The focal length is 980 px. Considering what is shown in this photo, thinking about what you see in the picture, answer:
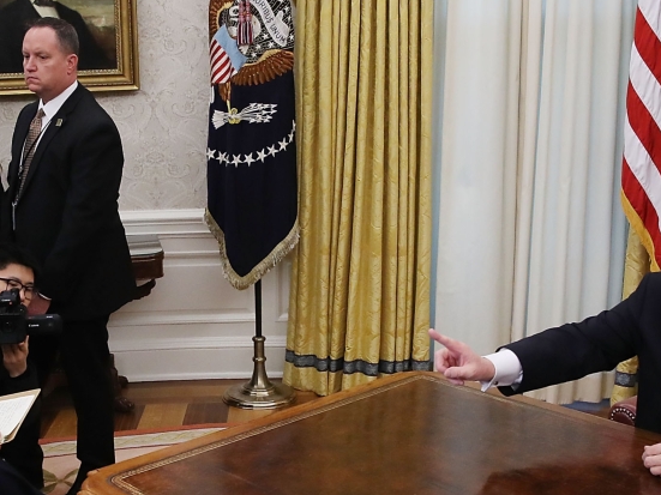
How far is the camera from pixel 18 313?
276 cm

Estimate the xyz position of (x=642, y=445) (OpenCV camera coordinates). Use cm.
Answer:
(68, 44, 224)

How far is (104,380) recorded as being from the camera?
3.43 metres

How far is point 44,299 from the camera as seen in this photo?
308cm

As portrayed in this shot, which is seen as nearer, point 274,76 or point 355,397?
point 355,397

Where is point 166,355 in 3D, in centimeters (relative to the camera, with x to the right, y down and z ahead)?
(-85, 55, 496)

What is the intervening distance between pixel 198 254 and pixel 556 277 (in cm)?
171

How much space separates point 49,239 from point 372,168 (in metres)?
1.73

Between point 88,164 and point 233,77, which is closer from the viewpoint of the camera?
point 88,164

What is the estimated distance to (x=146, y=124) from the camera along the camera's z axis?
480 centimetres

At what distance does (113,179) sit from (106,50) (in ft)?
4.94

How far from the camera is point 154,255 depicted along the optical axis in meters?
4.52

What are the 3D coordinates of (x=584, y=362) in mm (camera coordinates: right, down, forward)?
(634, 294, 2553)

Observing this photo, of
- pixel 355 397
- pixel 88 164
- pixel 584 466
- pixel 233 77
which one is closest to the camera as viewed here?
pixel 584 466

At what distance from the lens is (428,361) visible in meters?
4.74

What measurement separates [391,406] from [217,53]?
8.19ft

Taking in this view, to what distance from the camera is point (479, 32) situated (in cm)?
457

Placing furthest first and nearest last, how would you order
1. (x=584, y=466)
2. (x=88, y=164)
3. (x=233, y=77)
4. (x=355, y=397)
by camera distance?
(x=233, y=77), (x=88, y=164), (x=355, y=397), (x=584, y=466)

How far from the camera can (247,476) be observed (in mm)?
2025

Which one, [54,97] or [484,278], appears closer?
[54,97]

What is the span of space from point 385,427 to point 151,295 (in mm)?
2825

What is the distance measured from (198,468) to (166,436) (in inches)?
84.5

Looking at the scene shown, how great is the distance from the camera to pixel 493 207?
467cm
